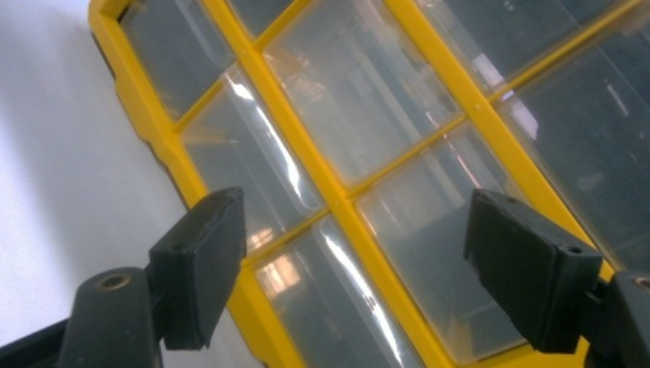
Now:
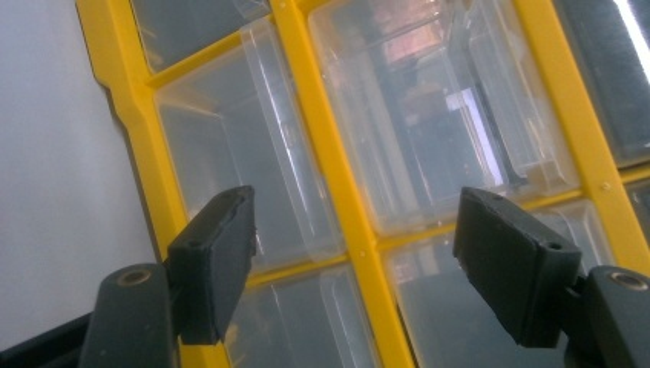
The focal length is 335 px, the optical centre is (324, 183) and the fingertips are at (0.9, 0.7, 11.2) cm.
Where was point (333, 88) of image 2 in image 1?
[292, 95]
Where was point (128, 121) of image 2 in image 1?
[166, 160]
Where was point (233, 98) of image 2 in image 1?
[236, 125]
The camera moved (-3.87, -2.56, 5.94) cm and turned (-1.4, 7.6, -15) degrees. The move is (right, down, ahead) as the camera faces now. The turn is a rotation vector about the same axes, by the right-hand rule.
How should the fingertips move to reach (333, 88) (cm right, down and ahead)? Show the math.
Match in image 1: (292, 95)
Lens distortion: small
Without the rotation = (292, 95) rotated by (1.4, -7.6, 15) degrees = (272, 73)
Disparity in x = 272 - 333 = -61 px
Pixels from centre = 272 - 324 = -52 px
Depth = (focal length * move right - pixels from centre * move ahead) / disparity = (335 * (-3.87) - (-52) * 5.94) / (-61) = (-1296.45 - (-308.88)) / (-61) = -987.57 / (-61) = 16.2 cm
Right of the camera = (x - centre x) * depth / focal length = (333 - 324) * 16.2 / 335 = 0.4 cm
Down from the camera = (y - centre y) * depth / focal length = (88 - 183) * 16.2 / 335 = -4.6 cm
From the fingertips = (right, down, depth) - fingertips = (0.4, -4.6, 16.2) - (0.9, 0.7, 11.2) = (-0.5, -5.3, 5.0) cm
Between the fingers? no
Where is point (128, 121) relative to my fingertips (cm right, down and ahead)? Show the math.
Match in image 1: (166, 160)
Lens distortion: small
Without the rotation = (166, 160) rotated by (1.4, -7.6, 15) degrees = (121, 100)
Disparity in y = 100 - 121 = -21 px
Pixels from centre = 100 - 183 = -83 px
Depth = (focal length * move down - pixels from centre * move ahead) / disparity = (335 * (-2.56) - (-83) * 5.94) / (-21) = (-857.6 - (-493.02)) / (-21) = -364.58 / (-21) = 17.4 cm
Right of the camera = (x - centre x) * depth / focal length = (128 - 324) * 17.4 / 335 = -10.2 cm
Down from the camera = (y - centre y) * depth / focal length = (121 - 183) * 17.4 / 335 = -3.2 cm
From the fingertips = (right, down, depth) - fingertips = (-10.2, -3.2, 17.4) - (0.9, 0.7, 11.2) = (-11.1, -3.9, 6.2) cm
Between the fingers? no
